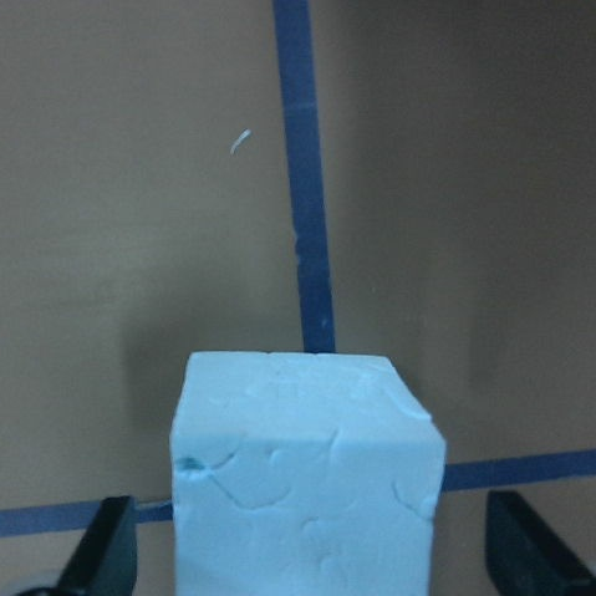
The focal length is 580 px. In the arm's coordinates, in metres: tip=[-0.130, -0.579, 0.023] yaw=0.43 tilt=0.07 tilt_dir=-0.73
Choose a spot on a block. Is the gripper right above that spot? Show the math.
Block: at (305, 478)
Where the gripper would land: (306, 506)
Offset right in the image ≈ -0.004 m
Offset up in the image ≈ 0.026 m
Image right, in the arm's axes = (cos(yaw), sin(yaw)) = (cos(0.43), sin(0.43)) = (0.909, 0.417)
Image up, in the arm's axes = (-sin(yaw), cos(yaw)) = (-0.417, 0.909)
Move = offset right × image right + offset up × image up = -0.004 × (0.909, 0.417) + 0.026 × (-0.417, 0.909) = (-0.014, 0.022) m
Target = tip + move = (-0.130, -0.579) + (-0.014, 0.022) = (-0.144, -0.557) m
Distance to move = √((-0.014)² + 0.022²) = 0.026 m
Lined up (within 0.02 m)? 0.026 ≥ 0.02, so no
